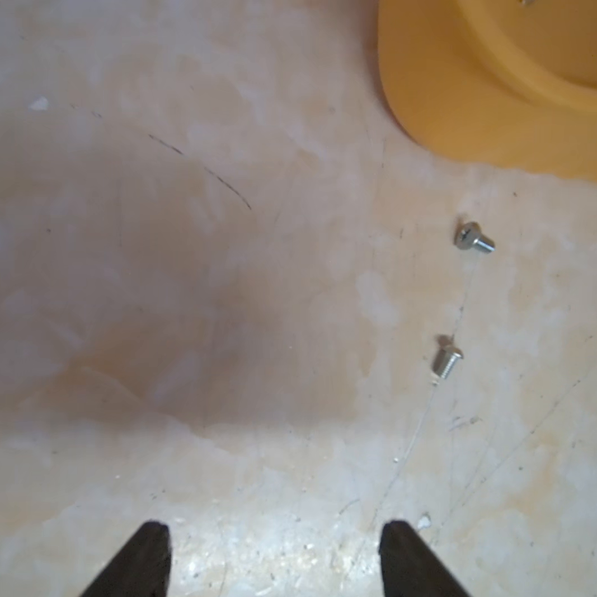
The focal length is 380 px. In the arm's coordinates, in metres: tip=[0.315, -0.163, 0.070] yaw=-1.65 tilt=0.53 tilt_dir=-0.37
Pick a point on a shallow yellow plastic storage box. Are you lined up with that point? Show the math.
Shallow yellow plastic storage box: pixel (591, 101)
Where the gripper would land: (247, 468)
Offset right in the picture ≈ 0.085 m
Offset up in the picture ≈ 0.108 m
Picture right, in the arm's axes = (cos(yaw), sin(yaw)) = (cos(-1.65), sin(-1.65)) = (-0.079, -0.997)
Picture up, in the arm's axes = (-sin(yaw), cos(yaw)) = (0.997, -0.079)
Move = offset right × picture right + offset up × picture up = 0.085 × (-0.079, -0.997) + 0.108 × (0.997, -0.079) = (0.101, -0.093) m
Goal = tip + move = (0.315, -0.163) + (0.101, -0.093) = (0.416, -0.256) m
Distance to move = √(0.101² + (-0.093)²) = 0.137 m
Lined up (within 0.02 m)? 0.137 ≥ 0.02, so no
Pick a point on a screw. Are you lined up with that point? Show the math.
Screw: pixel (468, 234)
Where the gripper would land: (247, 468)
Offset right in the picture ≈ 0.097 m
Offset up in the picture ≈ 0.093 m
Picture right, in the arm's axes = (cos(yaw), sin(yaw)) = (cos(-1.65), sin(-1.65)) = (-0.079, -0.997)
Picture up, in the arm's axes = (-sin(yaw), cos(yaw)) = (0.997, -0.079)
Move = offset right × picture right + offset up × picture up = 0.097 × (-0.079, -0.997) + 0.093 × (0.997, -0.079) = (0.085, -0.104) m
Goal = tip + move = (0.315, -0.163) + (0.085, -0.104) = (0.400, -0.267) m
Distance to move = √(0.085² + (-0.104)²) = 0.134 m
Lined up (within 0.02 m)? 0.134 ≥ 0.02, so no
